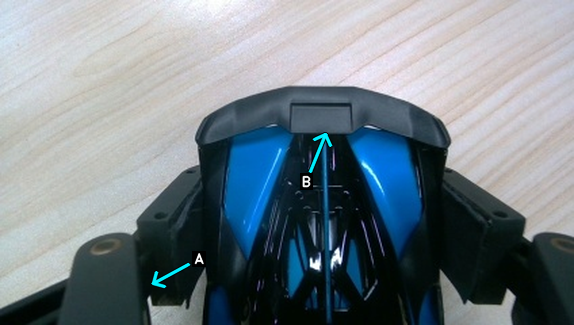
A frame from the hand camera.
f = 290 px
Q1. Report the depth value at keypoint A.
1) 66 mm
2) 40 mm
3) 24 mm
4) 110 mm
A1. 1

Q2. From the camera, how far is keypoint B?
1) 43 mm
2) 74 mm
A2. 2

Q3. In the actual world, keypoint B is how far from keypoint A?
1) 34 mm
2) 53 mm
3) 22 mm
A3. 2

